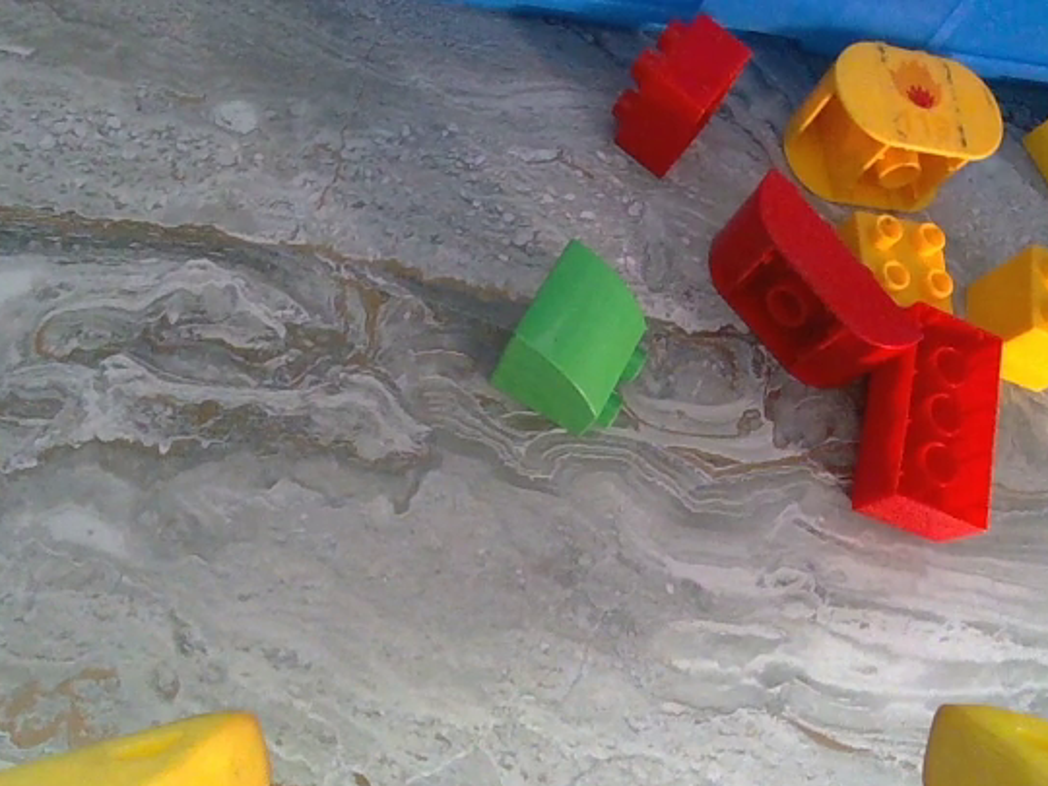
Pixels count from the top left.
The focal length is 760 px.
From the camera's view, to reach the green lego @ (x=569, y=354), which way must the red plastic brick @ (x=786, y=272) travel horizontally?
left
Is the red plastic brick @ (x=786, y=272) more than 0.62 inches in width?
Yes.
